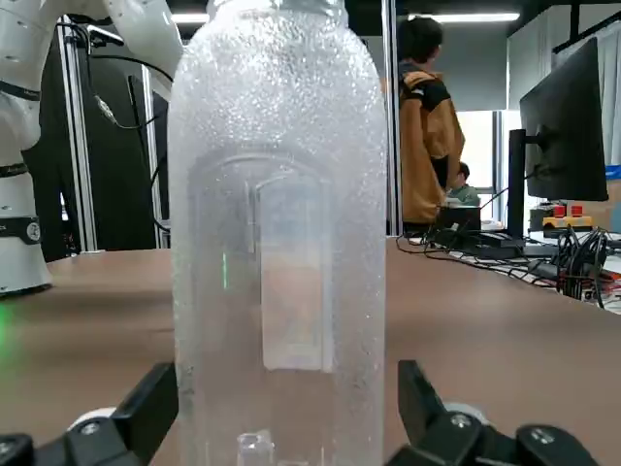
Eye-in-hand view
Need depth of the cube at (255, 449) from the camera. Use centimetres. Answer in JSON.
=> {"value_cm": 13.2}
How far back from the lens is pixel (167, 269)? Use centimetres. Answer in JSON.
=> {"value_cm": 97.8}
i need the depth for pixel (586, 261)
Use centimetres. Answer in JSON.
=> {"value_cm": 59.9}
